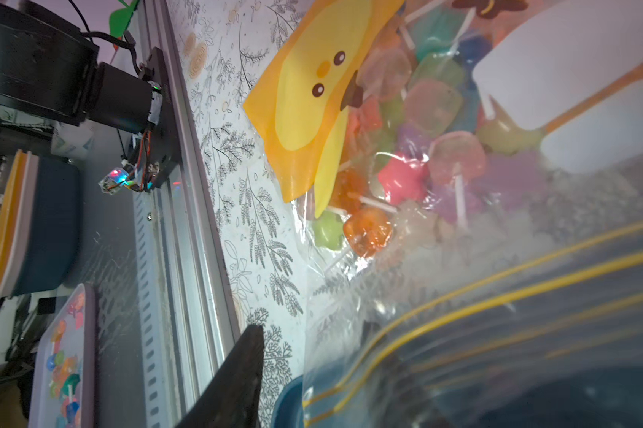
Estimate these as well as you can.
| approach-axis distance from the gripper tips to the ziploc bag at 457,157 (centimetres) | 4.6 |
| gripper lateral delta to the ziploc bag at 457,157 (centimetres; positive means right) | 6.4 |
